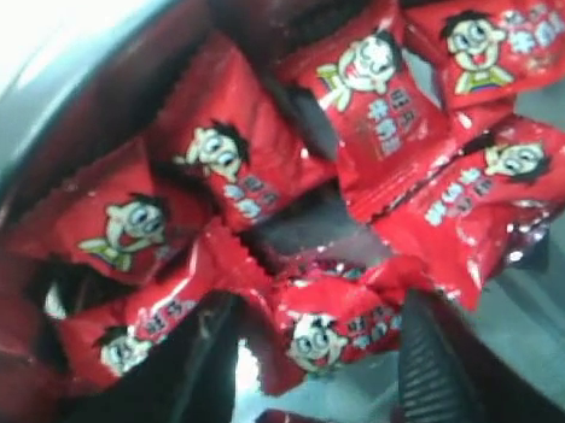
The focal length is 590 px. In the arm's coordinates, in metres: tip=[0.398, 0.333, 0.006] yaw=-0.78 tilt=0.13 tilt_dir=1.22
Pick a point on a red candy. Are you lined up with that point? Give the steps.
Red candy: pixel (221, 130)
Where the gripper would land: (322, 333)
Offset right in the picture ≈ -0.020 m
Offset up in the picture ≈ 0.041 m
Picture right, in the arm's axes = (cos(yaw), sin(yaw)) = (cos(-0.78), sin(-0.78)) = (0.711, -0.703)
Picture up, in the arm's axes = (-sin(yaw), cos(yaw)) = (0.703, 0.711)
Move = offset right × picture right + offset up × picture up = -0.020 × (0.711, -0.703) + 0.041 × (0.703, 0.711) = (0.015, 0.043) m
Goal = tip + move = (0.398, 0.333) + (0.015, 0.043) = (0.413, 0.376) m
Distance to move = √(0.015² + 0.043²) = 0.046 m
Lined up (within 0.02 m)? 0.046 ≥ 0.02, so no
